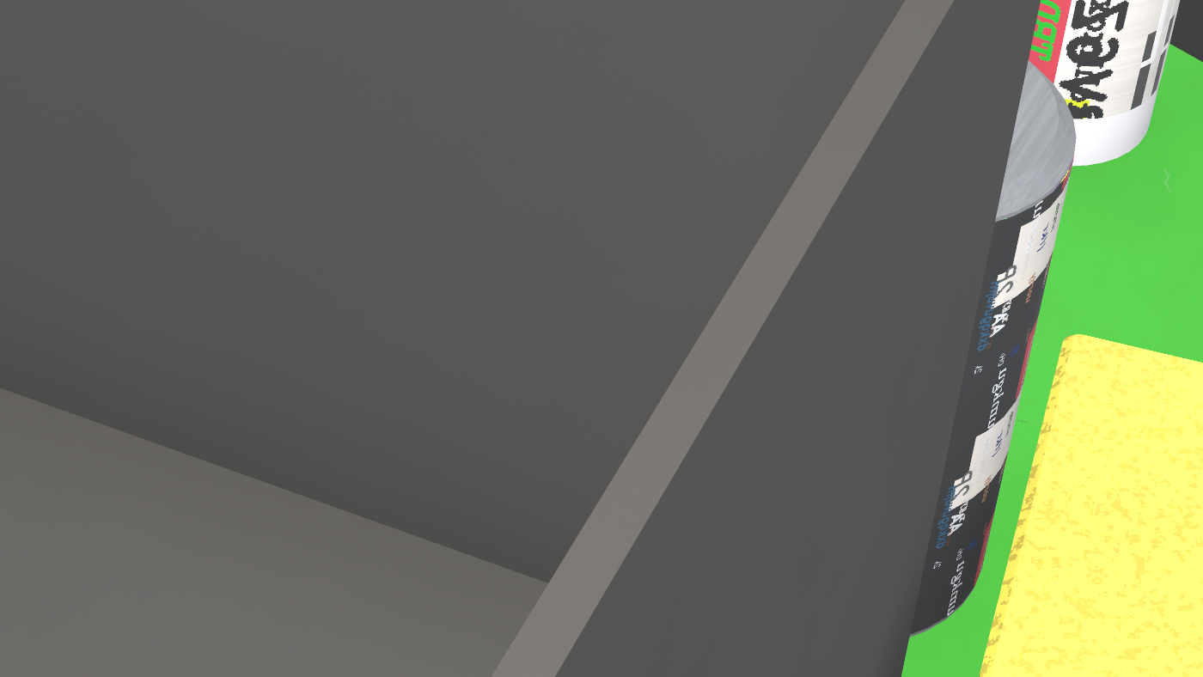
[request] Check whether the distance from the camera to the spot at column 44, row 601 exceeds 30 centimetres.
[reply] Yep.
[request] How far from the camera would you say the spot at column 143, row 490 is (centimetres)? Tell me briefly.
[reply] The depth is 66.4 centimetres.
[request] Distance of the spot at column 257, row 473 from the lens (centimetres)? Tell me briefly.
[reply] Close to 66.8 centimetres.
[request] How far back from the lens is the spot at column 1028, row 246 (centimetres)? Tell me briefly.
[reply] About 58.4 centimetres.
